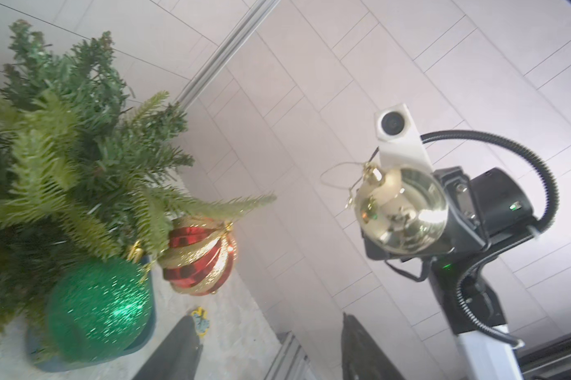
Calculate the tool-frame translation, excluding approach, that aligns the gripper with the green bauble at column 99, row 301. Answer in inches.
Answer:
left: 3.7 in and down: 1.7 in
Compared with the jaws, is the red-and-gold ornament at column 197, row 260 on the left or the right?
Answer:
left
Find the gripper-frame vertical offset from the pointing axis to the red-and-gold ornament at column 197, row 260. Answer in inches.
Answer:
down: 2.7 in
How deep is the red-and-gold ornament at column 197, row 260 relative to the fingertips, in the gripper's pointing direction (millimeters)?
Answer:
95 mm
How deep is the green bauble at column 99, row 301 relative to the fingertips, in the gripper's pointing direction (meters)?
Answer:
0.041 m
